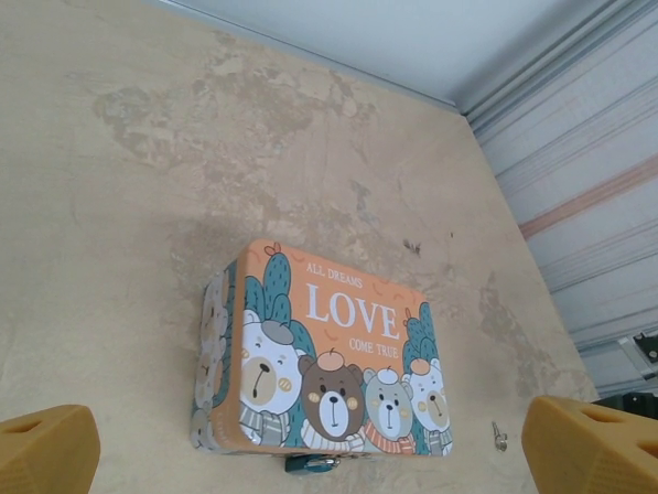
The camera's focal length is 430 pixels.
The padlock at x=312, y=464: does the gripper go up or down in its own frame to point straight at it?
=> Down
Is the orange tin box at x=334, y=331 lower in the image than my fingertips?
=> No
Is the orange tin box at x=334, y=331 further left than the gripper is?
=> No
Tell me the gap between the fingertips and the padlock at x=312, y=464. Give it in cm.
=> 21.8cm
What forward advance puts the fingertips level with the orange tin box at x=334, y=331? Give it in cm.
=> 17.0cm
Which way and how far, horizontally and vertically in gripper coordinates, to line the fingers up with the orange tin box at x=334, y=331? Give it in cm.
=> Right 2.0cm and down 9.7cm
